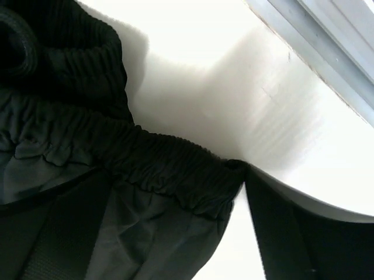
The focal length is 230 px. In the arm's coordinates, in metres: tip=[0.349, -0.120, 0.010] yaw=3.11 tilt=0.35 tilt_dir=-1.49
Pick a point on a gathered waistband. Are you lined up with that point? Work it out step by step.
Gathered waistband: at (169, 166)
Going straight down, the gripper lands at: (176, 166)
Error right in the picture: about -0.003 m
Error up in the picture: about 0.012 m
Picture right, in the arm's axes = (cos(yaw), sin(yaw)) = (cos(3.11), sin(3.11)) = (-1.000, 0.032)
Picture up, in the arm's axes = (-sin(yaw), cos(yaw)) = (-0.032, -1.000)
Move = error right * picture right + error up * picture up = -0.003 * (-1.000, 0.032) + 0.012 * (-0.032, -1.000) = (0.003, -0.012) m
Target = tip + move = (0.349, -0.120) + (0.003, -0.012) = (0.352, -0.132) m
Length of the move = sqrt(0.003^2 + (-0.012)^2) = 0.012 m
Lined up (within 0.02 m)? 0.012 < 0.02, so yes
